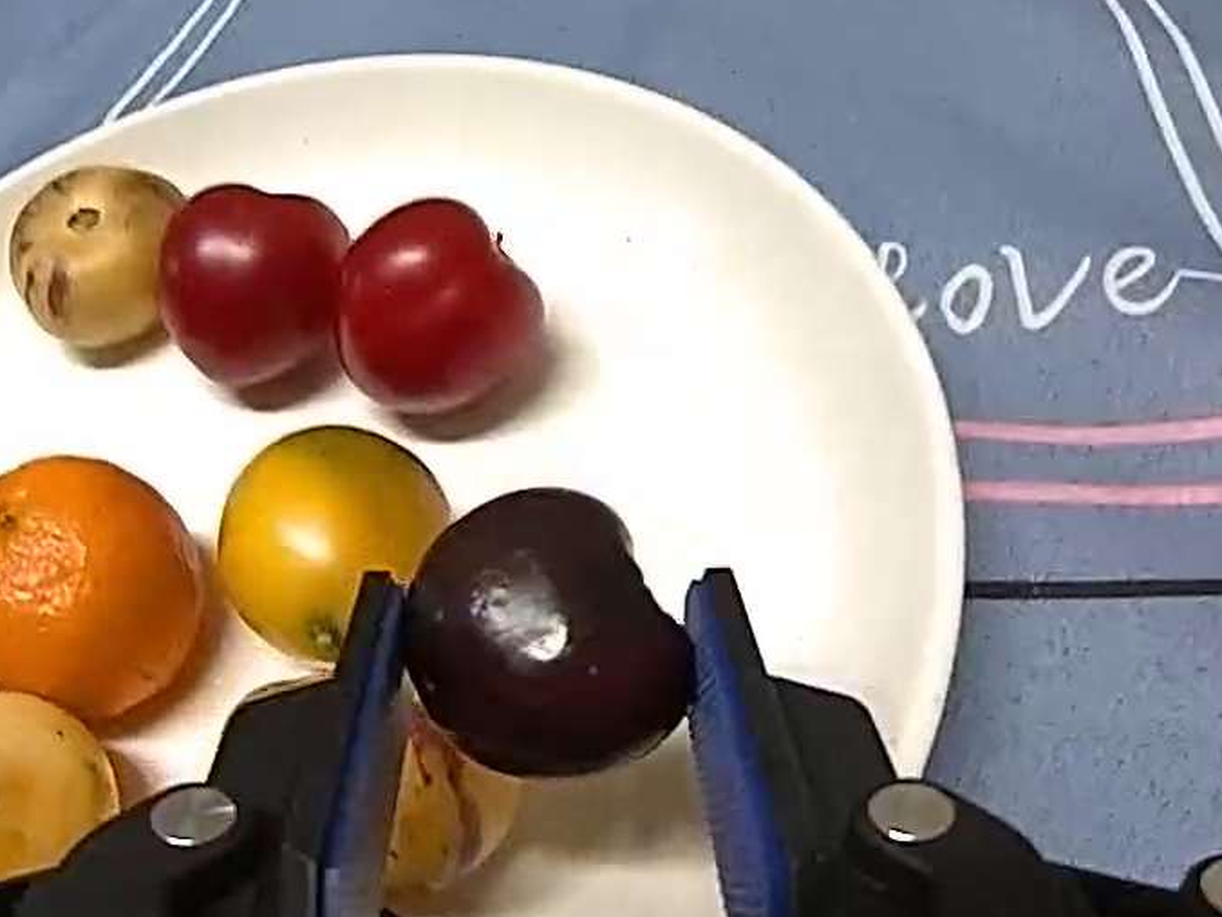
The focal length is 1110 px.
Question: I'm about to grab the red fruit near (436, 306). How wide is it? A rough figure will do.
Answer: 4 centimetres

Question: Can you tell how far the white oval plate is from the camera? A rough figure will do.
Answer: 19 centimetres

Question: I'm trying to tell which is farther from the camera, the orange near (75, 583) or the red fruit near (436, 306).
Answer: The red fruit

